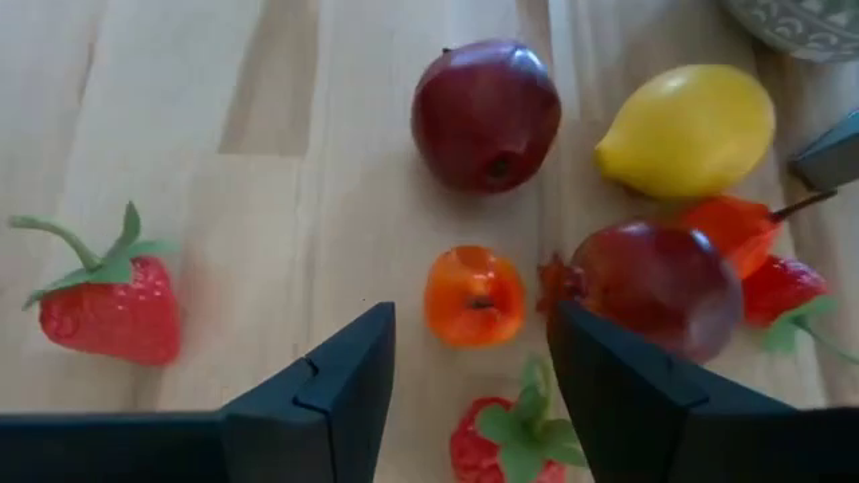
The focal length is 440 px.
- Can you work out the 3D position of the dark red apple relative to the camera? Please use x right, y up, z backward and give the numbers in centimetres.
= (1.3, 3.6, -12.1)
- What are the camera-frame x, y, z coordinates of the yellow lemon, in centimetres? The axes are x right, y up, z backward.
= (7.3, 3.3, -12.7)
